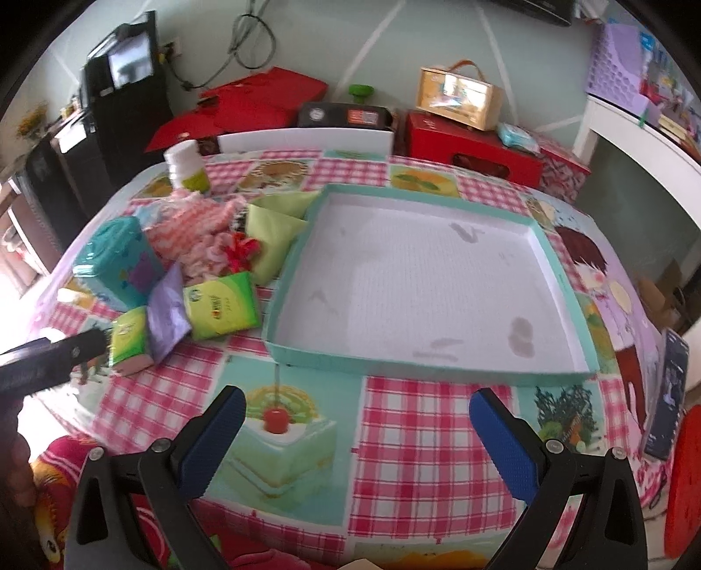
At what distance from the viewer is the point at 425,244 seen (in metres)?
0.291

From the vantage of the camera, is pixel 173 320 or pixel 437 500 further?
pixel 173 320

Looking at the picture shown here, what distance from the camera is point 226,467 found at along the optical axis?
15.0 centimetres

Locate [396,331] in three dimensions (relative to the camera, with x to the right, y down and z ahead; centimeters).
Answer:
(3.5, 1.8, 22.3)

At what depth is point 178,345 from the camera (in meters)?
0.211

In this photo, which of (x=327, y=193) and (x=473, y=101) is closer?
(x=327, y=193)

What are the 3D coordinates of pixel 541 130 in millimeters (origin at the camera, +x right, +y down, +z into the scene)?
(597, -570, 562)

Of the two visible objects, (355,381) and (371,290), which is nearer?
(355,381)

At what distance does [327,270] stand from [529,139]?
62.0 centimetres

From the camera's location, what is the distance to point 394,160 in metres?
0.431

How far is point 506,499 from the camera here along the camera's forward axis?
0.136 metres

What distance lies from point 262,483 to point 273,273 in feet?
0.603

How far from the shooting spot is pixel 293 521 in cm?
13.1

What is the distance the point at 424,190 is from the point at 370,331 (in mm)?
268

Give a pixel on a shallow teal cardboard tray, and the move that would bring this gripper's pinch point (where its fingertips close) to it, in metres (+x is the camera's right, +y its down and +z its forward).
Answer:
[565, 281], offset (0.236, -0.068, 0.105)

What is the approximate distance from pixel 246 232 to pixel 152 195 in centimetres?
33.9

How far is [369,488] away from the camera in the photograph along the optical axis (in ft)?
0.486

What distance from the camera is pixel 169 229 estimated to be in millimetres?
246
